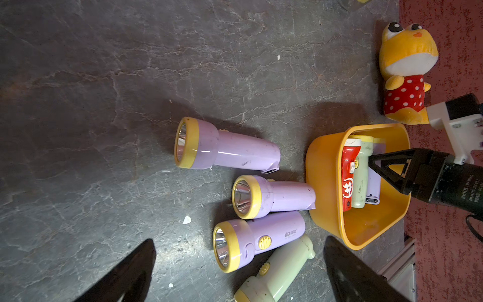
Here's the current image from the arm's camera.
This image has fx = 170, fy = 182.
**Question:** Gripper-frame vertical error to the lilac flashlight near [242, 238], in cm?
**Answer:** 6.5 centimetres down.

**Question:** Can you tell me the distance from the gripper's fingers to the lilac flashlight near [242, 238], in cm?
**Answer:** 8.5 centimetres.

